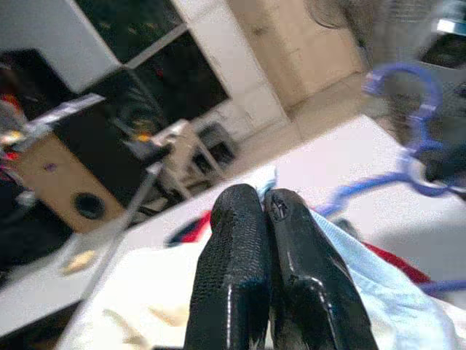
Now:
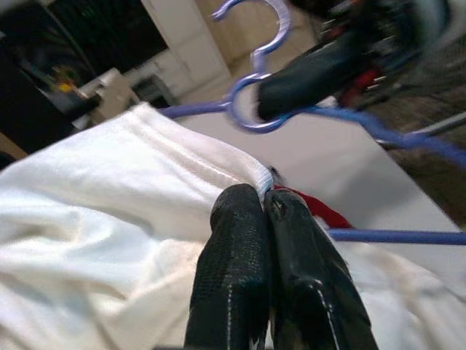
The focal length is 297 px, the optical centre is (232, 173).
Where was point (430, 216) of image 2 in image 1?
out of view
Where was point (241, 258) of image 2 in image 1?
on the gripper
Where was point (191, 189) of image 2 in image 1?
hidden
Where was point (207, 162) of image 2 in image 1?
hidden
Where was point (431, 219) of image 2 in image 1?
out of view
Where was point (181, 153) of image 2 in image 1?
hidden
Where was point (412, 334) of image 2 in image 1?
out of view
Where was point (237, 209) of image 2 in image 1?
on the gripper
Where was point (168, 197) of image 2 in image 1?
hidden
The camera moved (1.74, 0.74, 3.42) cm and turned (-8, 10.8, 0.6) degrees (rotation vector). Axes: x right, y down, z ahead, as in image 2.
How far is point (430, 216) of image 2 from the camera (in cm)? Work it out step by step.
Same point in image 1: out of view, so can't triangulate
Depth by eye ≈ 29.0 cm
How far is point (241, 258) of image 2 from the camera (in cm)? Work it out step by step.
Same point in image 1: it moves with the camera, so can't triangulate
Depth by eye ≈ 6.0 cm
